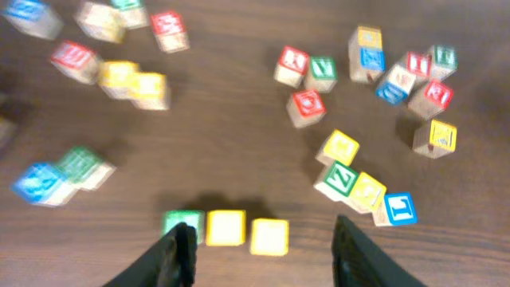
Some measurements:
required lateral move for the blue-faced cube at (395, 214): Right.
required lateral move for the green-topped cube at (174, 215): Left.
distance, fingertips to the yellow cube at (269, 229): 0.158 m.
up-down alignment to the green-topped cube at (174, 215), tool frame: Down 0.095 m.
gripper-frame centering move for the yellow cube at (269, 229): Right 0.014 m, down 0.109 m.
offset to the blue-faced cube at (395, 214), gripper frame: Right 0.143 m, down 0.107 m, forward 0.133 m.
